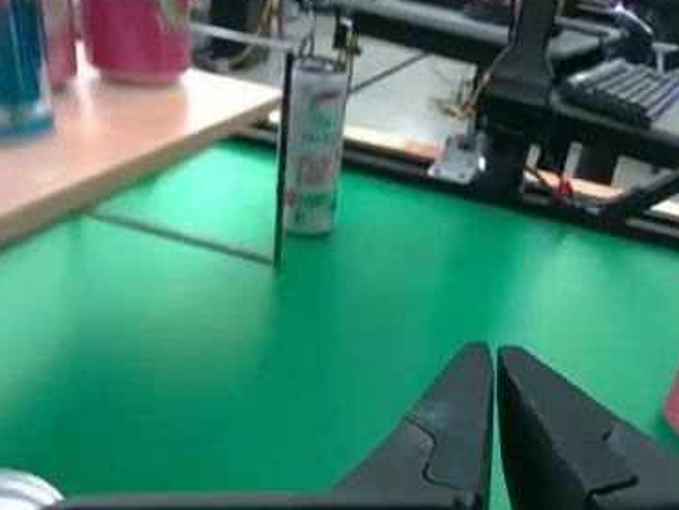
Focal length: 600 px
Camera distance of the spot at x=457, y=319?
It's about 0.475 meters away.

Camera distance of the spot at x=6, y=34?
It's about 0.292 meters away.

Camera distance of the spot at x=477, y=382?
It's about 0.085 meters away.

